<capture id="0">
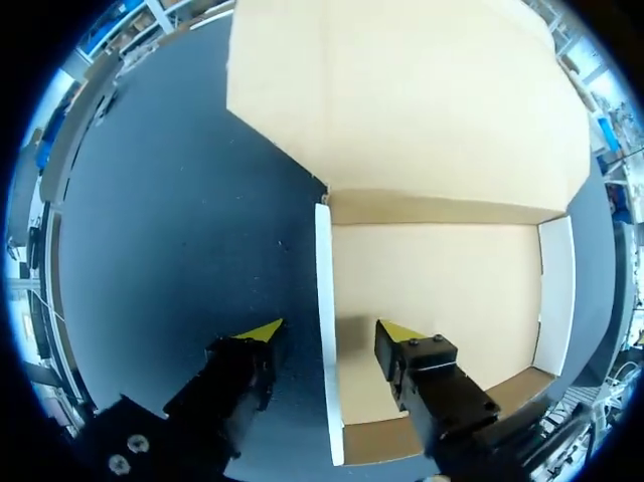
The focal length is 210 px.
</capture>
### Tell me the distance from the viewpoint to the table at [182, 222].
128 mm

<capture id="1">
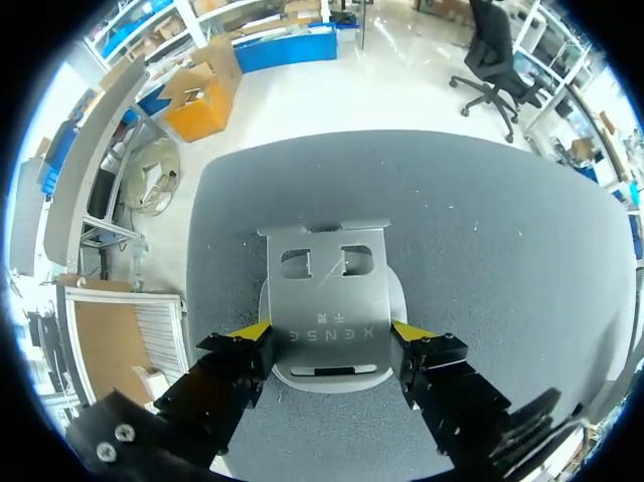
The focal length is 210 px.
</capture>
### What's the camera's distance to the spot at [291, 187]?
138 mm

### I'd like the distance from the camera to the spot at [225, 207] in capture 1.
138 mm

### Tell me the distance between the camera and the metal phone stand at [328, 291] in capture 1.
100 mm

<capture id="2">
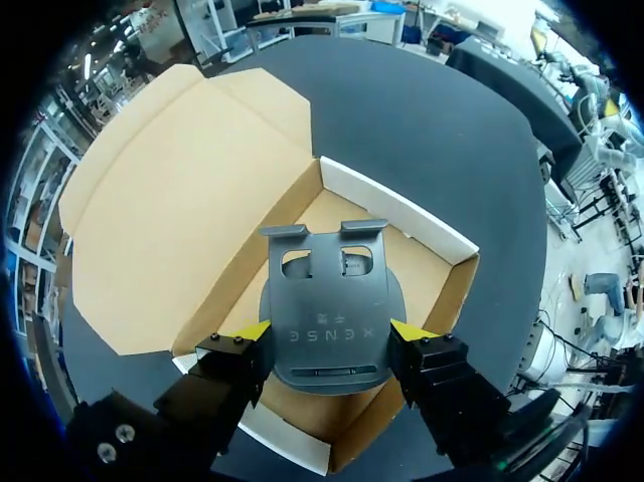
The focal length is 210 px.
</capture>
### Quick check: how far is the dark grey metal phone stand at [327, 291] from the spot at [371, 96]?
297 mm

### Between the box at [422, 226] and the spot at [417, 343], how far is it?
104 mm

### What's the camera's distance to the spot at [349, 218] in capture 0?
125 mm

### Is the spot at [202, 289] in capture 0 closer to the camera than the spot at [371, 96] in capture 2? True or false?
True

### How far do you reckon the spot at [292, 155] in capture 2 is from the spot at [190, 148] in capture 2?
82 mm

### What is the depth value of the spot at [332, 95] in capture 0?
127 mm

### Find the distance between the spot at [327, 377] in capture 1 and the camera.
94 mm

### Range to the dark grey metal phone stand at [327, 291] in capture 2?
109 mm

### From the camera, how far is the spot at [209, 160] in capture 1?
1044 mm

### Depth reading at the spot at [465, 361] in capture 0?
119 mm

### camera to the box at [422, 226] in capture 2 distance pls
155 mm

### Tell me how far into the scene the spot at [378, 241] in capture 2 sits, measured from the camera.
114 mm

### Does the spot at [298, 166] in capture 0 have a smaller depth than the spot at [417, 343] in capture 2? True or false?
False

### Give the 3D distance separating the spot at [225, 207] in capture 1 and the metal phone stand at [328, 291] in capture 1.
99 mm

